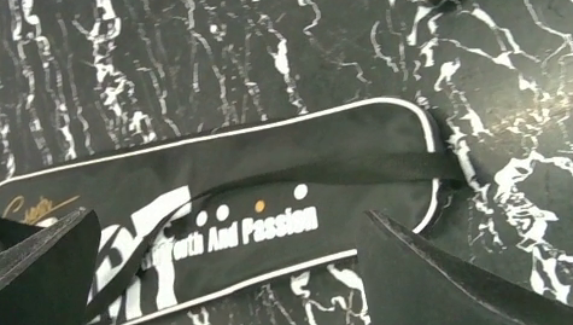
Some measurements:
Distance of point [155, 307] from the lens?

47.0 cm

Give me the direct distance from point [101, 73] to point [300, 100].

27.2 cm

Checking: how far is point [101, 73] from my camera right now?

57.4 cm

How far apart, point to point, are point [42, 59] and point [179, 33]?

25.5 cm

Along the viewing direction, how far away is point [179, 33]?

50.2 cm

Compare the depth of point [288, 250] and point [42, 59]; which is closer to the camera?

point [288, 250]

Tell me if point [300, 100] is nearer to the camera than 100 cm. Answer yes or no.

yes

